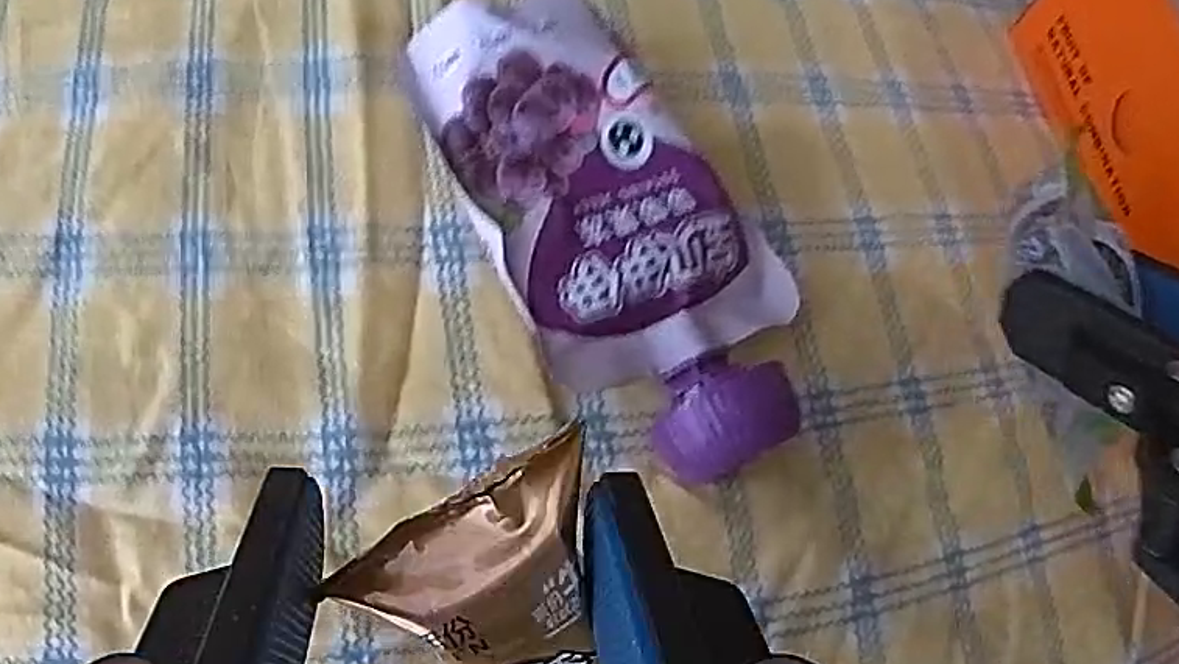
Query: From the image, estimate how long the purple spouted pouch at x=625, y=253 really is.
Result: 11.8 cm
